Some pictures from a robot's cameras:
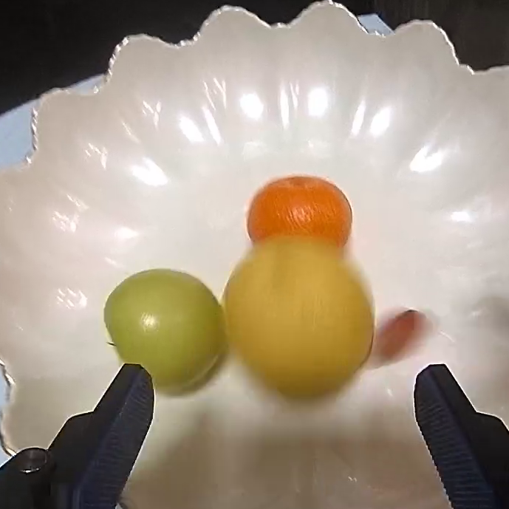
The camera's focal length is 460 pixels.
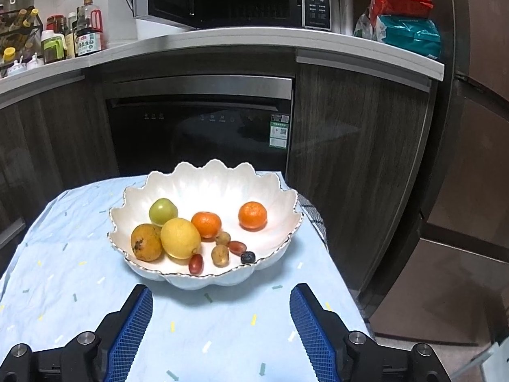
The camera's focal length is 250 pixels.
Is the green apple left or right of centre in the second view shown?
left

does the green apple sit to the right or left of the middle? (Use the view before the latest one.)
left

